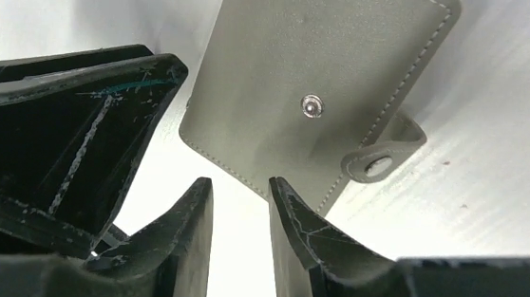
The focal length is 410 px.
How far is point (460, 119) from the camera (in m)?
0.151
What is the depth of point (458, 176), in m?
0.161
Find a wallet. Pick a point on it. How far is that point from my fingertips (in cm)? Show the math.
Where the fingertips would meet: pixel (239, 184), depth ≈ 15.0 cm
Wallet: pixel (333, 25), depth ≈ 13.6 cm
Forward = object depth − fingertip depth = 13.6 − 15.0 = -1.4 cm
Right of the fingertips ≈ 3.1 cm
Down from the fingertips ≈ -5.4 cm
Total distance = √(forward² + right² + down²) = √((-1.4)² + 3.1² + (-5.4)²) = 6.4 cm
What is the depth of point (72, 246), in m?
0.146
